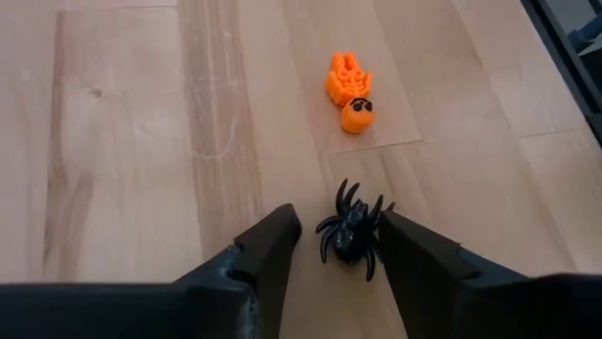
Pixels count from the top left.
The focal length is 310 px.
est. distance the spot at pixel (294,144) to the black spider at (350,231) (centimetres)	4.0
range to the orange trinket at (348,89) (centimetres)	12.0
the spot at pixel (290,205) z-depth (centimetres)	10.5
distance from camera to the spot at pixel (298,185) (centimetres)	11.5
